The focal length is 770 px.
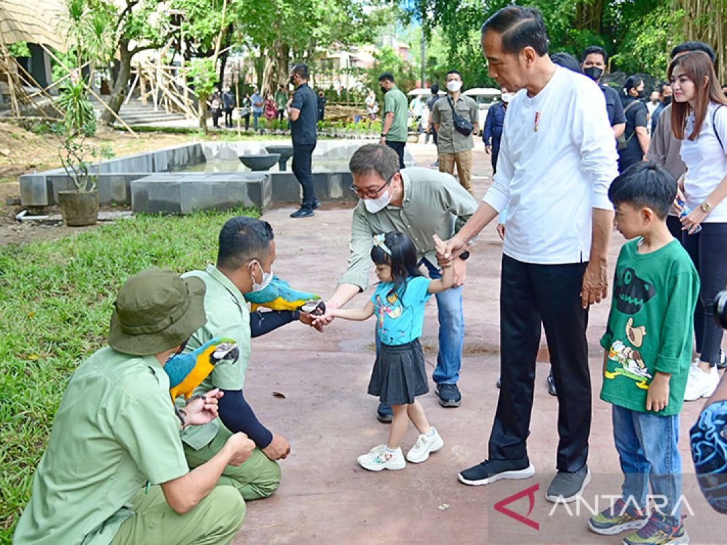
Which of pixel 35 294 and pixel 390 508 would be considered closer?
pixel 390 508

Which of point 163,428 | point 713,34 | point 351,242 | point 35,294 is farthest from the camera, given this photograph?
point 713,34

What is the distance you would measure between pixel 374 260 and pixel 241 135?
1912 centimetres

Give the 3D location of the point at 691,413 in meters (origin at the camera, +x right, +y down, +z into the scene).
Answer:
(1.70, 0.73, 3.98)

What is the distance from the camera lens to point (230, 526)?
2.53 metres

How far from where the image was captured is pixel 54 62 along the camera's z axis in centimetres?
2576

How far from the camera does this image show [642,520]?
9.52ft

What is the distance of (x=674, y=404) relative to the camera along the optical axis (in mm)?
2700

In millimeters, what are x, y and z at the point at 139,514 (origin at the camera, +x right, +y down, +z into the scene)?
(-706, 761, 2412)

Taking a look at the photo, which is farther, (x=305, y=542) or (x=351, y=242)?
(x=351, y=242)

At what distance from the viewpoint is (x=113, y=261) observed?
683 centimetres

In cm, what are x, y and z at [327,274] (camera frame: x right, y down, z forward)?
(-33, 2, 700)

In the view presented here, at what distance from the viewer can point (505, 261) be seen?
128 inches

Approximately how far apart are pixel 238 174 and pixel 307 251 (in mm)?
3059

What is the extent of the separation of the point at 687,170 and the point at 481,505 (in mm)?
2309

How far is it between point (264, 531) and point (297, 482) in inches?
15.2

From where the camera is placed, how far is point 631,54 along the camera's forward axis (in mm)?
26879

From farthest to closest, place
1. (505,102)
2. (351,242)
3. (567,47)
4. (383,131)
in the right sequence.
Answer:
(567,47), (383,131), (505,102), (351,242)

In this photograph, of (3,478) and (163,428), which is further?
(3,478)

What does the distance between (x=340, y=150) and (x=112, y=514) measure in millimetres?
15614

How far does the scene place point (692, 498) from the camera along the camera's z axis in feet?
10.3

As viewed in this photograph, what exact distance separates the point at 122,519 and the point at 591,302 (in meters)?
1.88

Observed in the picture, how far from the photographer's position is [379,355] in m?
3.58
